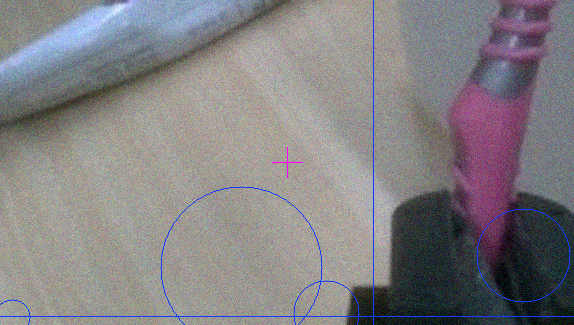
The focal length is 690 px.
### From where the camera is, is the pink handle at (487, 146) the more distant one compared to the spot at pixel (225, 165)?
No

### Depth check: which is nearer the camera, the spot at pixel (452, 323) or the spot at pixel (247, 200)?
The spot at pixel (452, 323)

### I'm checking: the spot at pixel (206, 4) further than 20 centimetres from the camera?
Yes

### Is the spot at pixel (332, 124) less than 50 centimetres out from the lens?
Yes

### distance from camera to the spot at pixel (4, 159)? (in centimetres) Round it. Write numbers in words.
Thirty-two centimetres

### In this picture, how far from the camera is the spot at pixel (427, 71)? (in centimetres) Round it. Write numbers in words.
Twenty-six centimetres

